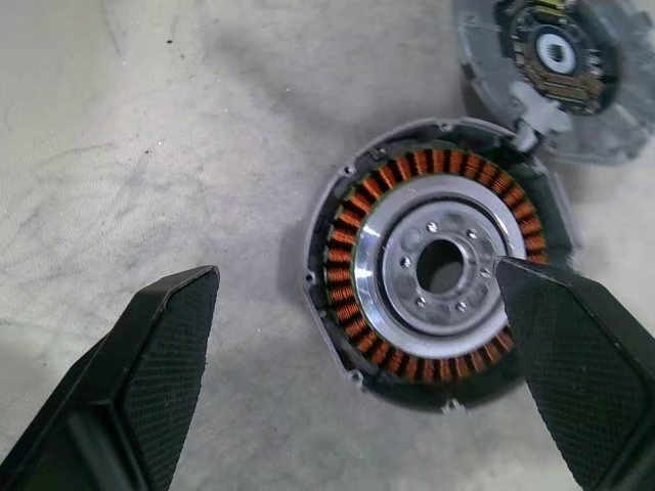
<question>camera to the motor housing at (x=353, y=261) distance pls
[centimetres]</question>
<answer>approximately 12.7 centimetres</answer>
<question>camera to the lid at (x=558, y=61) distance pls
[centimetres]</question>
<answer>approximately 14.5 centimetres</answer>
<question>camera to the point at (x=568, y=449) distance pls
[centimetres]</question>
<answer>approximately 7.2 centimetres</answer>
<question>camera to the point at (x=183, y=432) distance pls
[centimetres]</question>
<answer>approximately 7.7 centimetres</answer>
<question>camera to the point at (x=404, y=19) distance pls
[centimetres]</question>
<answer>approximately 15.2 centimetres</answer>
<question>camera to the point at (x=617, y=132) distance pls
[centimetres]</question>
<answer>approximately 14.2 centimetres</answer>
